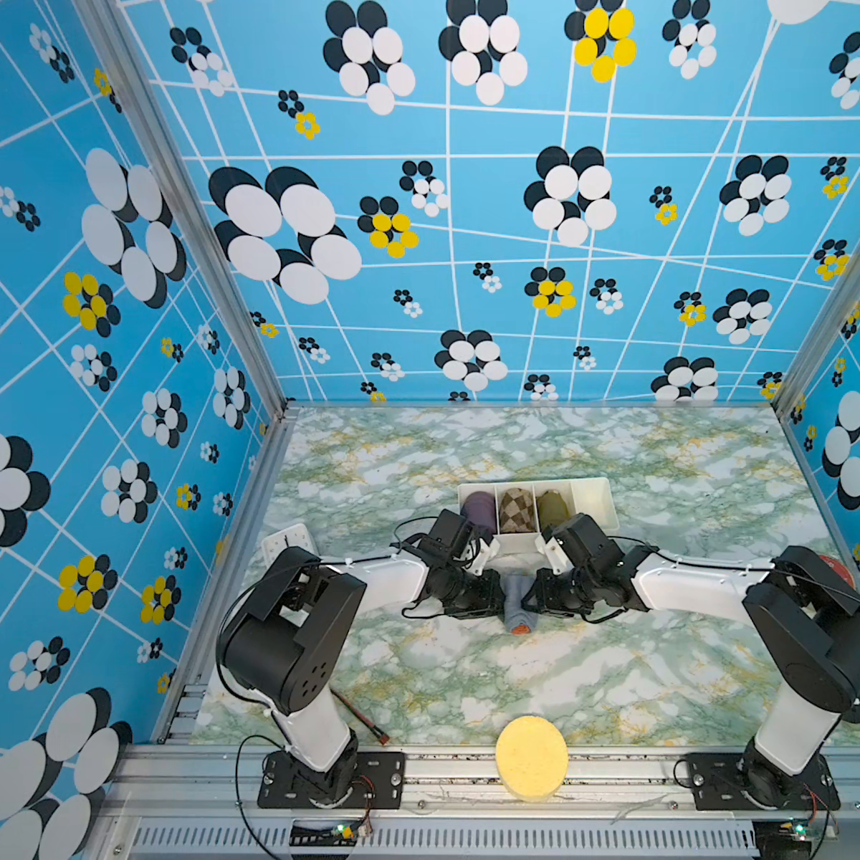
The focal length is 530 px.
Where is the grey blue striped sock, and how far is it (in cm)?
(519, 621), 86.0 cm
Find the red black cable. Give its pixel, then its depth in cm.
(383, 739), 78.6 cm
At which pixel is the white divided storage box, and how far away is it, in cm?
(518, 513), 97.5 cm
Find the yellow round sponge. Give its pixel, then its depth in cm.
(532, 754), 74.6 cm
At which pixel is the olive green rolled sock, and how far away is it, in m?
(552, 507), 0.990 m
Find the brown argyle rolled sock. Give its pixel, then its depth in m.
(517, 505), 0.982 m
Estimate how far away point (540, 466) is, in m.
1.115
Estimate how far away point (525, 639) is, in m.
0.885
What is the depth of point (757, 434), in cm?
116.4
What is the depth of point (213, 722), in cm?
80.7
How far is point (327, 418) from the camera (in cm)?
120.1
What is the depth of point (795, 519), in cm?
103.0
